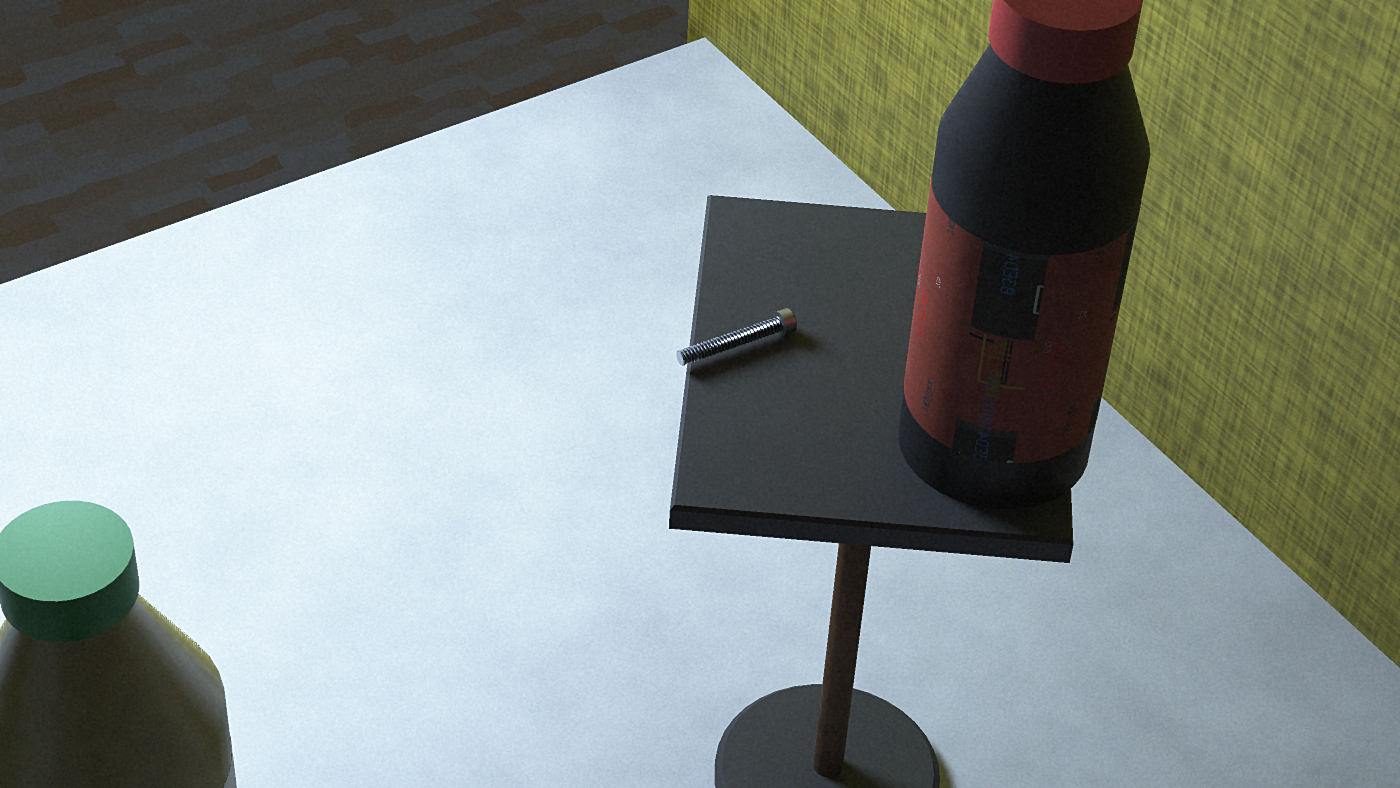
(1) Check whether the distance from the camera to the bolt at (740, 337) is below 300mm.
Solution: nope
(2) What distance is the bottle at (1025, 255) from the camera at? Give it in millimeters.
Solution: about 546mm
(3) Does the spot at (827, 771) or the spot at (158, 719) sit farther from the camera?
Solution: the spot at (827, 771)
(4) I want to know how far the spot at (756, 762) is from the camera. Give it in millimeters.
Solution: about 742mm
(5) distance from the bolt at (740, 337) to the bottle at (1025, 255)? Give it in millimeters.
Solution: about 104mm
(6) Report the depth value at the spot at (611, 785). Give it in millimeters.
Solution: about 743mm
